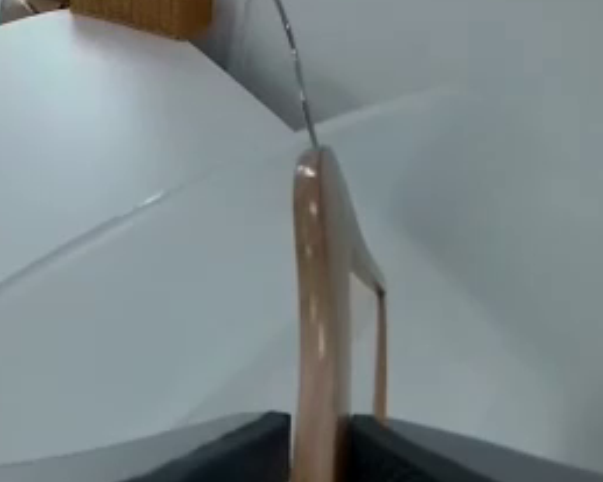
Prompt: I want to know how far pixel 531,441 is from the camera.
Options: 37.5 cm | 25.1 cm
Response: 37.5 cm

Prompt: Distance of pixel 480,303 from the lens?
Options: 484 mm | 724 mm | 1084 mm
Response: 484 mm

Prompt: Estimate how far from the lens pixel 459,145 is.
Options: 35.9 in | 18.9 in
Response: 18.9 in

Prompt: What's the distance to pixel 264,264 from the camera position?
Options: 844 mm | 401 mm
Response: 401 mm

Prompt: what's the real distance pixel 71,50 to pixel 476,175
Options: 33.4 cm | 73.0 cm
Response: 73.0 cm

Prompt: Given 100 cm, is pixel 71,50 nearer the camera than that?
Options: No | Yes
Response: Yes

